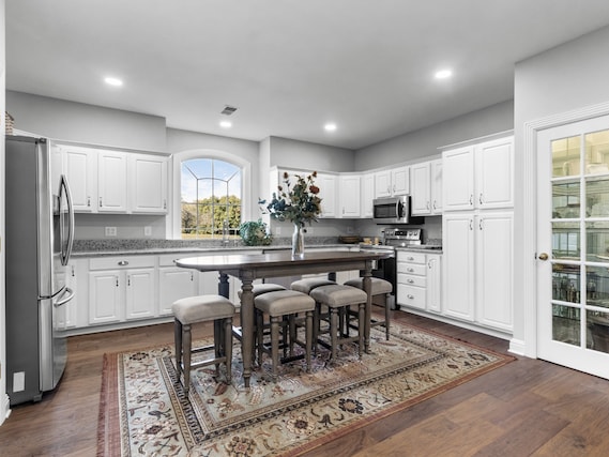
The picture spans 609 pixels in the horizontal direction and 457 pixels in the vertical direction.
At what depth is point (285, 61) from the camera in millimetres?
3186

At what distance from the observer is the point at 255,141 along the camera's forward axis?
5.91 metres

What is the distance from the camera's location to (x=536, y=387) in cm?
244

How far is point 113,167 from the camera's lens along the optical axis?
4298mm

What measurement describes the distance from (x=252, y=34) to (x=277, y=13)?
36 cm

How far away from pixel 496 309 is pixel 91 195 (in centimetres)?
480

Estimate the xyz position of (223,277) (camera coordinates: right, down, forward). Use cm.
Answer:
(-72, 44, 304)

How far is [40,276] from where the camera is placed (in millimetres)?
2355

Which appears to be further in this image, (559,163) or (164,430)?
(559,163)

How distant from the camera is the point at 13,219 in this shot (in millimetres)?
2291

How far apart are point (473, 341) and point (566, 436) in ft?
5.25

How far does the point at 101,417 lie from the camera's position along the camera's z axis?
7.09 ft

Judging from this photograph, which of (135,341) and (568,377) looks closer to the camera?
(568,377)

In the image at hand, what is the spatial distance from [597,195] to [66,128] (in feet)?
18.1

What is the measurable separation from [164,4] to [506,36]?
8.66 feet

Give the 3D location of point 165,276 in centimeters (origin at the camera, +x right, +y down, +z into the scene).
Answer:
(-173, 60, 431)

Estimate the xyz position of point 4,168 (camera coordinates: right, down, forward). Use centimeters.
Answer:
(-190, -38, 223)

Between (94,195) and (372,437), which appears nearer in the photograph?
(372,437)

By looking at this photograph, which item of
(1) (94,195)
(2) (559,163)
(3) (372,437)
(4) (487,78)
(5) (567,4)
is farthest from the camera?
(1) (94,195)

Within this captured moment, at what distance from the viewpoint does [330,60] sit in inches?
124

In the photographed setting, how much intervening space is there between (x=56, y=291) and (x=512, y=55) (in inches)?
165

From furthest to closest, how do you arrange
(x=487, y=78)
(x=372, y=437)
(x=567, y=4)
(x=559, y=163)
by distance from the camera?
(x=487, y=78)
(x=559, y=163)
(x=567, y=4)
(x=372, y=437)

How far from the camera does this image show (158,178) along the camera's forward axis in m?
4.56
